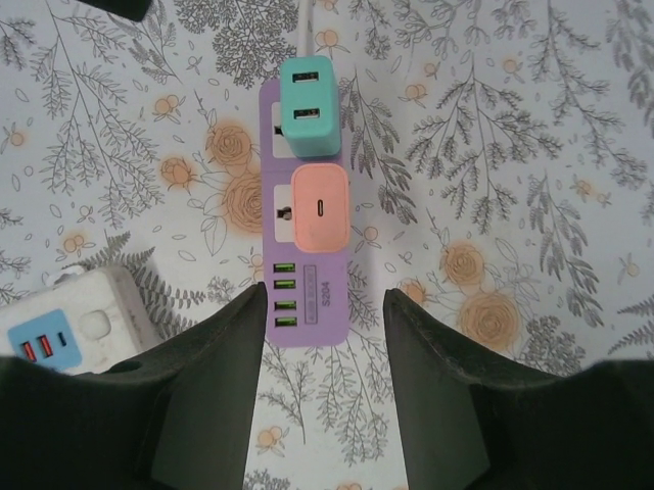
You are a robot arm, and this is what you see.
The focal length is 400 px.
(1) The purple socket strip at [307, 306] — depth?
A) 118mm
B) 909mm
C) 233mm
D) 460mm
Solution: C
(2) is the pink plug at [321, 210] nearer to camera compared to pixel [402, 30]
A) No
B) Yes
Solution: B
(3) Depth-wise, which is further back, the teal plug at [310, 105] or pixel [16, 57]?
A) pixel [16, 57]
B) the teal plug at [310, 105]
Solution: A
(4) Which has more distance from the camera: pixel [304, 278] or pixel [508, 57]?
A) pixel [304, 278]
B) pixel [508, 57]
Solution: B
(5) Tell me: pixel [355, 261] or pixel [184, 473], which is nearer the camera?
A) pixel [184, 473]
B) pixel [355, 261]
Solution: A
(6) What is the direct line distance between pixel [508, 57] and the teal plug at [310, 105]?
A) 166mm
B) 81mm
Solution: A
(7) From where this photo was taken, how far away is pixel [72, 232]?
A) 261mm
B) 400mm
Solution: A
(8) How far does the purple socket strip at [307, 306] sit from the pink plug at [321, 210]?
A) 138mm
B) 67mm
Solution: B
